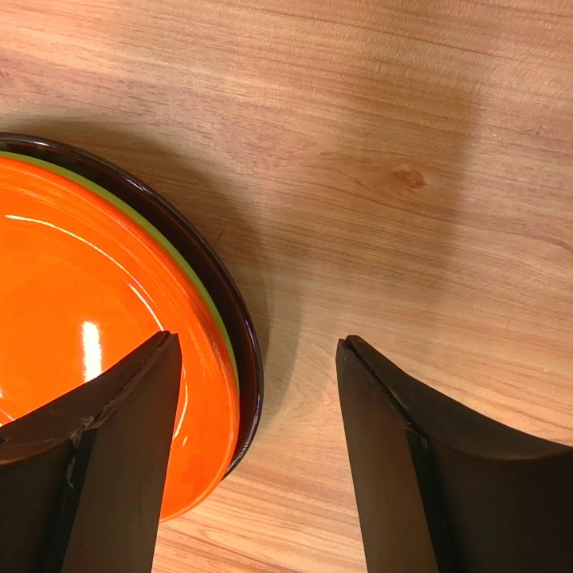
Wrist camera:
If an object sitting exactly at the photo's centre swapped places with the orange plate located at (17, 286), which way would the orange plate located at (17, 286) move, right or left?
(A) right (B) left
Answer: (A)
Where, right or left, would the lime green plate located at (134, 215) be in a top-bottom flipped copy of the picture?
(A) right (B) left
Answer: (B)
